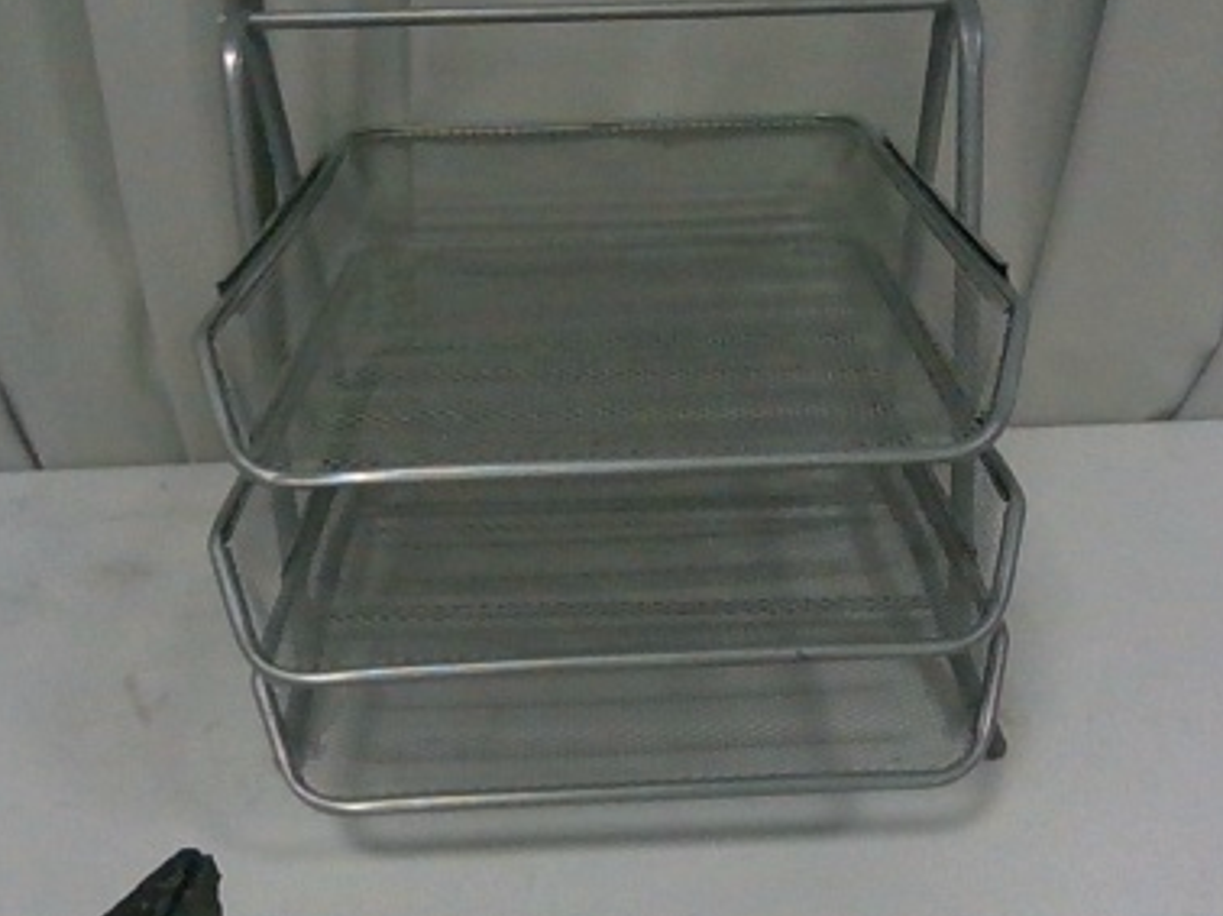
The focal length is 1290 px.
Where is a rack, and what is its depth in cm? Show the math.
Pixel: (713, 461)
Endpoints: (216, 416), (1015, 391)
Apparent size = √((1015 − 216)² + (416 − 391)²) = 799 px
Physical size ≈ 24.6 cm
Distance = focal length × physical size / apparent size = 1290 × 24.6 / 799 = 39.7 cm
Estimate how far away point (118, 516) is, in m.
0.701
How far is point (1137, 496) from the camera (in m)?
0.689
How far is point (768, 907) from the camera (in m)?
0.447
